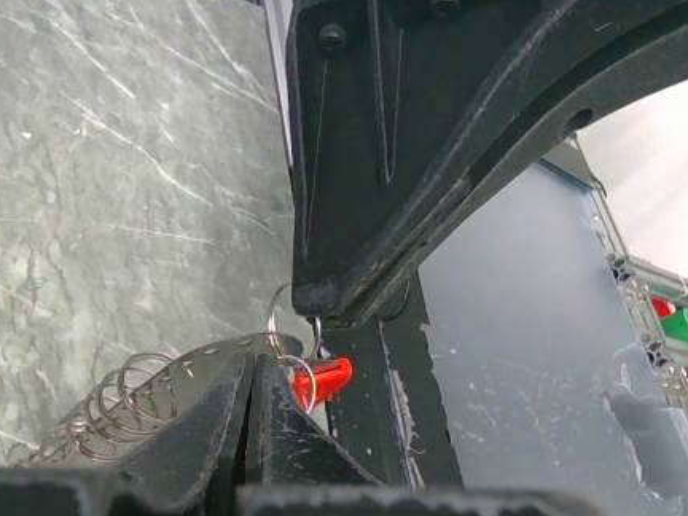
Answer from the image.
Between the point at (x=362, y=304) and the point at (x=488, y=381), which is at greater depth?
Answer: The point at (x=488, y=381)
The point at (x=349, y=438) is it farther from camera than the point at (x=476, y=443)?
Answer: No
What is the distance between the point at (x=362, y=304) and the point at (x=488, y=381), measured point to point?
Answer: 43.1 cm
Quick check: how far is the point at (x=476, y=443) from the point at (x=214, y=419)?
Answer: 44.4 cm
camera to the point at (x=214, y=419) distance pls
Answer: 9.7 cm
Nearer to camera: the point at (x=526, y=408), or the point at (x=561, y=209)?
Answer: The point at (x=526, y=408)
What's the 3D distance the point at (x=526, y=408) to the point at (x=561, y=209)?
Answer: 34.9 cm
